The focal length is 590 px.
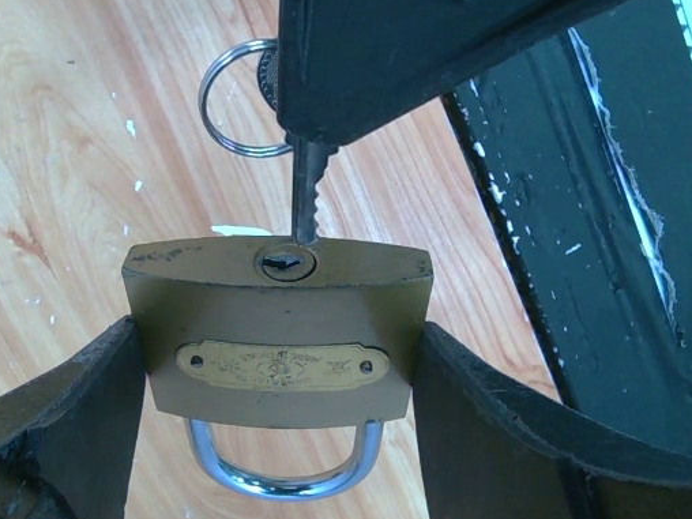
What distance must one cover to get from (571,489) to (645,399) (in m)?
0.299

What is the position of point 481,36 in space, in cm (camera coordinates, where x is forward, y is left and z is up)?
(8.1, -1.8, 3.0)

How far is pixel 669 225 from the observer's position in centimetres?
31.7

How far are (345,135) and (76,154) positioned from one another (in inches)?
7.94

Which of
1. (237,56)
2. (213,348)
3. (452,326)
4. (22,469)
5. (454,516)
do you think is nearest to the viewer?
(22,469)

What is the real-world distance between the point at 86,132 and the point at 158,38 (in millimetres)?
53

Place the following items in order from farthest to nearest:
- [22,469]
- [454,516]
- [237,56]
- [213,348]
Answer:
[237,56], [213,348], [454,516], [22,469]

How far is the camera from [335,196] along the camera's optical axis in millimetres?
282

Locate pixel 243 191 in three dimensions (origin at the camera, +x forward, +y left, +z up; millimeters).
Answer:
(273, 49, 32)

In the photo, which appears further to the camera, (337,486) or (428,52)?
(337,486)

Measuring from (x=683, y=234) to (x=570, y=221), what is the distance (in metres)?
0.062

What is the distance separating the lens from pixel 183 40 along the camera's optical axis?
0.259 meters

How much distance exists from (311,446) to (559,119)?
20.3cm

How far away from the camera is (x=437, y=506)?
4.75 inches

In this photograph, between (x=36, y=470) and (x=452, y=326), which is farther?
(x=452, y=326)

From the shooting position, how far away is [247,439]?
0.290m

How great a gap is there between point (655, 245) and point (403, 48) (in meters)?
0.279

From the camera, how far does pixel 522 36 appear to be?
80 mm

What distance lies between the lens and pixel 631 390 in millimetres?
328

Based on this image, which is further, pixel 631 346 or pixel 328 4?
pixel 631 346

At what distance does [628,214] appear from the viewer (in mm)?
313

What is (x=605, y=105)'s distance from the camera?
302 millimetres

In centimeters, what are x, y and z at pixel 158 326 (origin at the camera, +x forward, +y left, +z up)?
(13.1, 4.3, -1.5)
